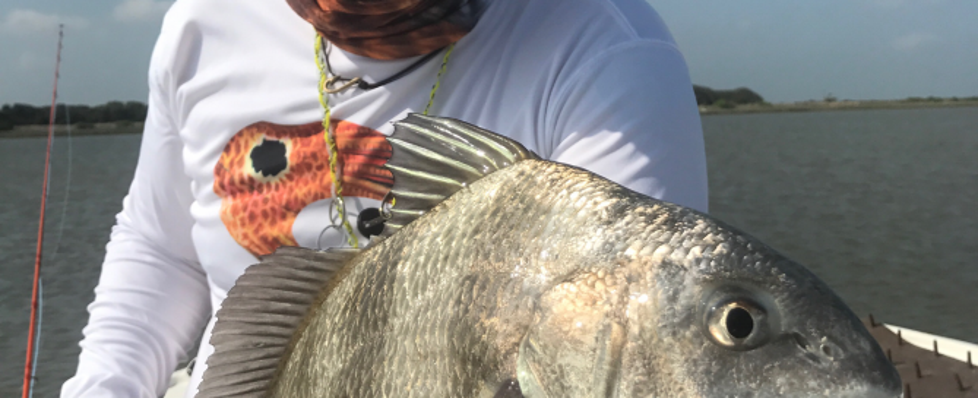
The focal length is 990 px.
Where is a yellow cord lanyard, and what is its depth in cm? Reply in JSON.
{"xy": [332, 133], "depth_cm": 84.5}
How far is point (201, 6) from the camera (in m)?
0.907
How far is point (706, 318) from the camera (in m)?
0.470
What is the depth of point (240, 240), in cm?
89.2
